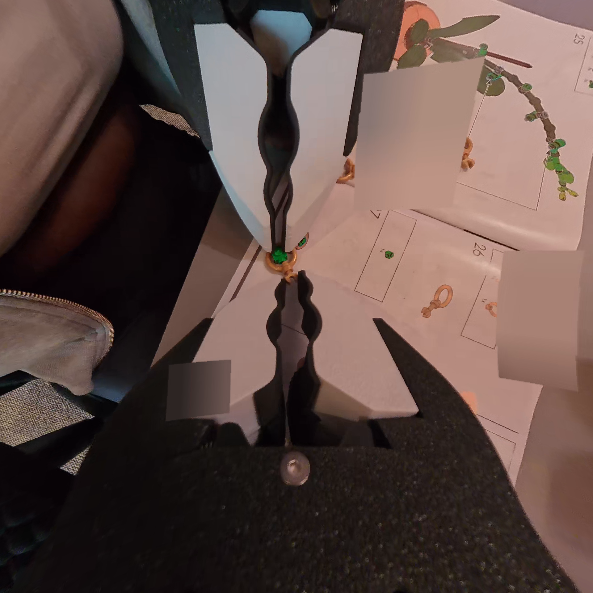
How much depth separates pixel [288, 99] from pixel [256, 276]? 45 mm
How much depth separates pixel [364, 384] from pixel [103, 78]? 91 mm
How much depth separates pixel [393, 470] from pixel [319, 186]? 70 mm
